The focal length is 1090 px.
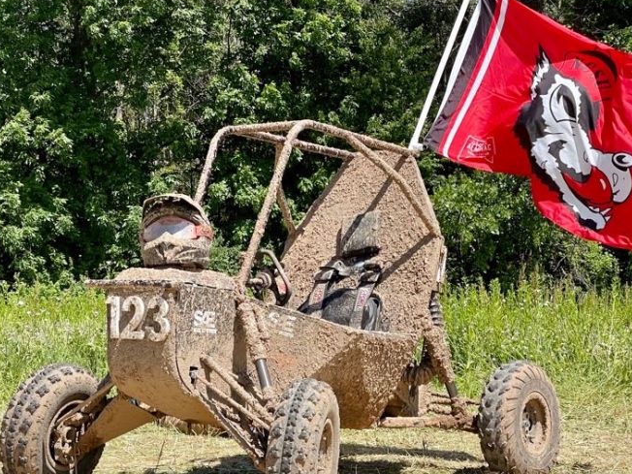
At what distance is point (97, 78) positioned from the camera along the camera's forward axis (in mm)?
22559

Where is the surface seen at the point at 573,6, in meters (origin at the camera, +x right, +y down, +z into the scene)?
(5.29, -4.74, 22.55)

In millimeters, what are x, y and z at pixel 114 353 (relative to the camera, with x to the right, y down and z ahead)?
(-1045, 605, 5669)

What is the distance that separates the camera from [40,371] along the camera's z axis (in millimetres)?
6298

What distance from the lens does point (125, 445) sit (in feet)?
28.7

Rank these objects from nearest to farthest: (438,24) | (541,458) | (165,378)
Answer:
(165,378) < (541,458) < (438,24)

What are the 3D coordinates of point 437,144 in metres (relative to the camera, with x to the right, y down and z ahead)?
(0.92, -0.69, 8.26)

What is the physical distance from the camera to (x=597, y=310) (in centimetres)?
1216

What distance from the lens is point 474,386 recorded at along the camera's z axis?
11.1 meters

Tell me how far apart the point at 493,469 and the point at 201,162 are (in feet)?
56.7

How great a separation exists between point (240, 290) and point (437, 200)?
13934 mm

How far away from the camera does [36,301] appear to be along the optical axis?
14039 millimetres

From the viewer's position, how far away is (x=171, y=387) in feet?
18.5

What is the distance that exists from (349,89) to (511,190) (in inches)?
180

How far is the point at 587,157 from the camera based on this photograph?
8.19m

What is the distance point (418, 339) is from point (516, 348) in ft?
15.1

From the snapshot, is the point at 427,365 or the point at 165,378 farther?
the point at 427,365

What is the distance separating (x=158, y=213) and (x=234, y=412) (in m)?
1.17

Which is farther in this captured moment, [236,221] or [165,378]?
[236,221]

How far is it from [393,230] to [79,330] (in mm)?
5185

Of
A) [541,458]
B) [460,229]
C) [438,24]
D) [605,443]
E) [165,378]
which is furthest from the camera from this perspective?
[438,24]

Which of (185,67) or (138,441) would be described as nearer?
(138,441)

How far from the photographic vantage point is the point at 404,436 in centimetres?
947
